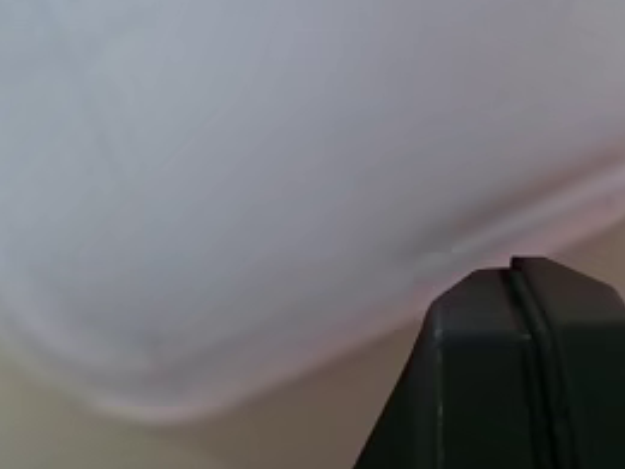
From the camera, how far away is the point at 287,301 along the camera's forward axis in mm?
90

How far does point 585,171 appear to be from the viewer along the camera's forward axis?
99 mm

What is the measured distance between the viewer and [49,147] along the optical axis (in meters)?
0.091

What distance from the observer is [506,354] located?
7.0 cm

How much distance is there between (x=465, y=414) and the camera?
0.066 m

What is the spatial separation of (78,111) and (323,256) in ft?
0.087

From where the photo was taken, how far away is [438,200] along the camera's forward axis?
92 millimetres

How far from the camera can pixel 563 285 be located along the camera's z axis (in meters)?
0.080

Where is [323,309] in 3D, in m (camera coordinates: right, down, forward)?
(0.001, 0.007, 0.090)

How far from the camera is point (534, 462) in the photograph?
6.3 cm

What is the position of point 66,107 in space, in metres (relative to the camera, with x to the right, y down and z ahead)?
(-0.023, -0.012, 0.092)

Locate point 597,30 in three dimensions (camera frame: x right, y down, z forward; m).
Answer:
(0.031, -0.022, 0.100)

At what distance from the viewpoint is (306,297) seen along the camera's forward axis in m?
0.090
